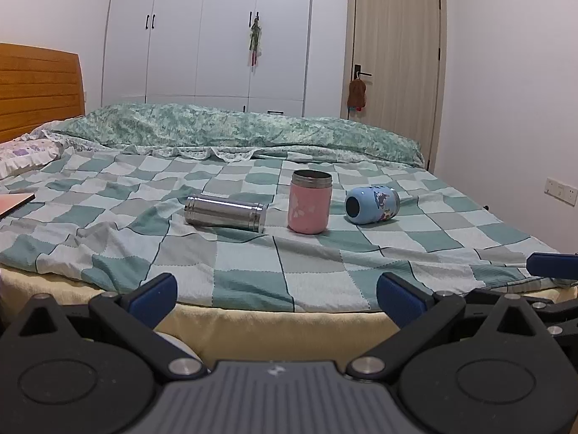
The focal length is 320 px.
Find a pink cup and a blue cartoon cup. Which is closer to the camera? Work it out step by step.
Pink cup: pixel (310, 185), depth ≈ 58.4 cm
Blue cartoon cup: pixel (366, 204), depth ≈ 64.6 cm
Comparison: 58.4 < 64.6
Answer: pink cup
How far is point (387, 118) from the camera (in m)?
2.394
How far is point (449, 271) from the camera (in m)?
0.434
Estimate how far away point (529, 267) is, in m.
0.187
